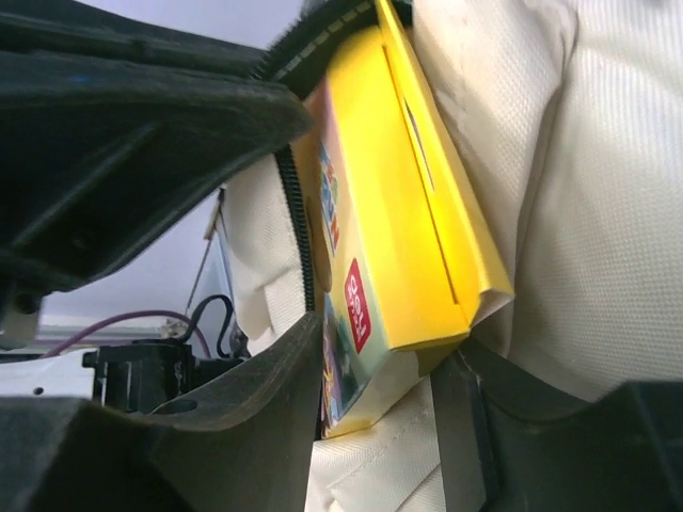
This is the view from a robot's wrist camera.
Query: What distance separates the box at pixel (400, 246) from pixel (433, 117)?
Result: 3.1 centimetres
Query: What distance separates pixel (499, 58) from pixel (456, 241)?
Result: 5.2 centimetres
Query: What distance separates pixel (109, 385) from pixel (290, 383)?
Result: 36.2 centimetres
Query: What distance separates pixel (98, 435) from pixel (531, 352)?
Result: 11.6 centimetres
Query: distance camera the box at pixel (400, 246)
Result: 10.2 centimetres.
